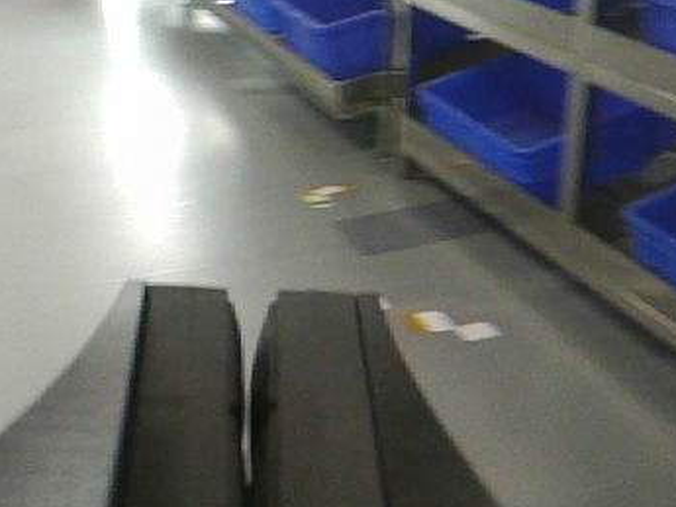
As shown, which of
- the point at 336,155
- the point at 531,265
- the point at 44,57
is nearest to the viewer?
the point at 531,265

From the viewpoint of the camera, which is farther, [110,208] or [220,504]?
[110,208]

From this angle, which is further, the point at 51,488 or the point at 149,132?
the point at 149,132

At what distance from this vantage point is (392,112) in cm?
241.8

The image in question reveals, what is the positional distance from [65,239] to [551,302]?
1.051 m

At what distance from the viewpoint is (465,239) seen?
217.0 cm

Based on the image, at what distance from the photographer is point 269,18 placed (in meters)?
2.772

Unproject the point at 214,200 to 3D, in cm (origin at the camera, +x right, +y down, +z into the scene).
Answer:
(-29.8, -12.6, 234.2)

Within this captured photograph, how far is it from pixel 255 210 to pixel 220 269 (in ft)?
0.882

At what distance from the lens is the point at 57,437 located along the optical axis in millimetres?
85

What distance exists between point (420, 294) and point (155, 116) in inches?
46.03

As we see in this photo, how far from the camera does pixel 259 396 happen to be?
0.097m

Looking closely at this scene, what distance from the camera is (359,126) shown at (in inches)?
108.03

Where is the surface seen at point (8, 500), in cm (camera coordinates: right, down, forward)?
(-2.5, 1.9, 7.5)

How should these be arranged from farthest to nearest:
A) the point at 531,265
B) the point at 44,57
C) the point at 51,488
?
the point at 44,57 > the point at 531,265 > the point at 51,488

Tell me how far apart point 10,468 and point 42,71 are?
3.269 metres

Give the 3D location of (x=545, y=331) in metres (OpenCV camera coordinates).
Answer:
(0.378, 0.140, 1.886)

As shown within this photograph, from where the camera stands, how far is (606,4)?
5.571 ft

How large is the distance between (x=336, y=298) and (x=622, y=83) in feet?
5.423

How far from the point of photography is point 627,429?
166.9 cm

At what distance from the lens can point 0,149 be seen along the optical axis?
8.522ft

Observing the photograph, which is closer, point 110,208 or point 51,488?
point 51,488

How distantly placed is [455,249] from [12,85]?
65.63 inches
